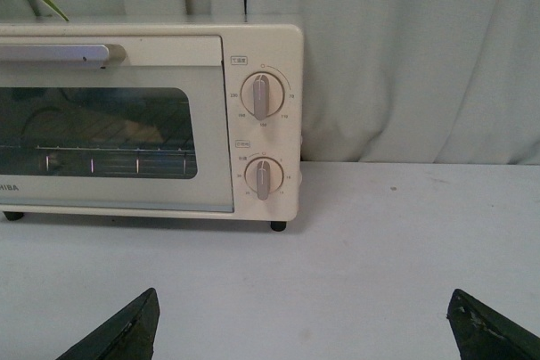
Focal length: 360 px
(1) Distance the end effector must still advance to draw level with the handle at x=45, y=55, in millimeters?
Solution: approximately 221 millimeters
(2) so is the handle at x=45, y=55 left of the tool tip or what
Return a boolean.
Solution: true
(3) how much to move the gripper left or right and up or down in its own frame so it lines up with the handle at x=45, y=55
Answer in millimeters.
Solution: 181 millimeters to the left, 42 millimeters up
